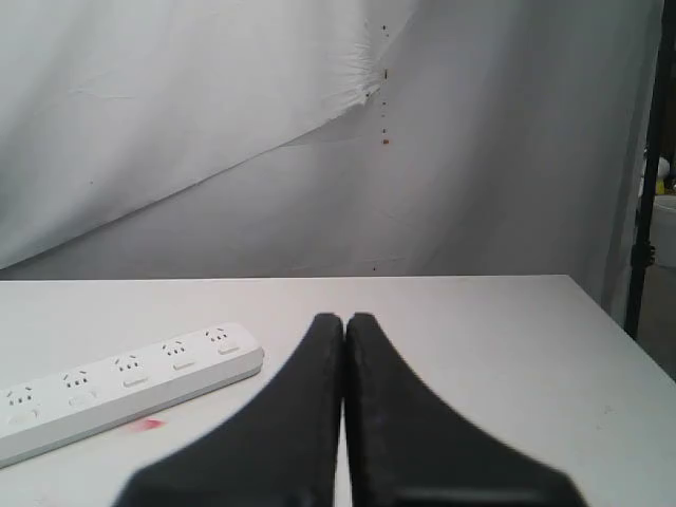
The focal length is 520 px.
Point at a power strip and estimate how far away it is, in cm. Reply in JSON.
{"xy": [117, 386], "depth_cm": 44.7}
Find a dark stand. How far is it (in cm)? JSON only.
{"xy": [644, 211], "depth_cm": 89.1}
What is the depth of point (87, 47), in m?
0.848
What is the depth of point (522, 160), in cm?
94.0
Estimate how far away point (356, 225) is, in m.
0.978
